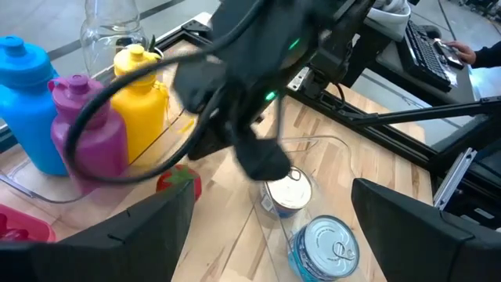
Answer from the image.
Operator: Swinging the camera to the right, is the yellow bottle seen at (139, 101) lost from view earlier or later than the middle of the current shot?
Robot: earlier
Operator: In an unaltered print of this photo, which half, left or right, should you tell a friend to check for the yellow bottle seen at (139, 101)?
Robot: left
